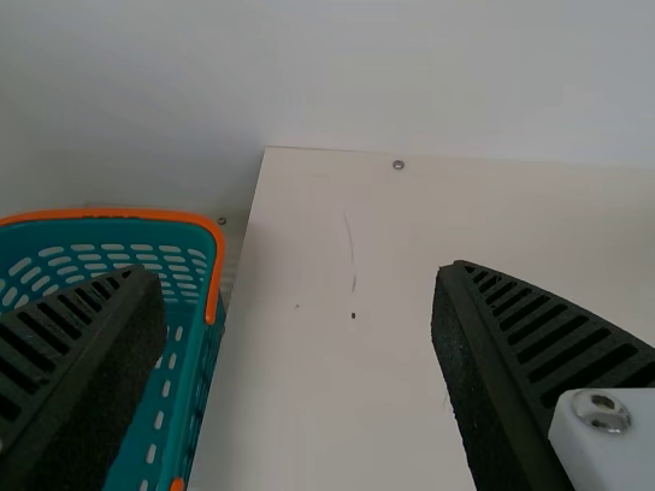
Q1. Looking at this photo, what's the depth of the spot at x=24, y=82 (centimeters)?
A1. 61.4 centimeters.

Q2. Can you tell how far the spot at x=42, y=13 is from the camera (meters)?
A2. 0.535 meters.

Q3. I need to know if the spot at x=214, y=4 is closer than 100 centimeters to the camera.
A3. Yes.

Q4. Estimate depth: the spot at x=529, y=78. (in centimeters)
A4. 54.6 centimeters.

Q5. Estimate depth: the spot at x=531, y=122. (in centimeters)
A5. 59.3 centimeters.

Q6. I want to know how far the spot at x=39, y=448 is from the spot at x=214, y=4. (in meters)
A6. 0.536 meters.

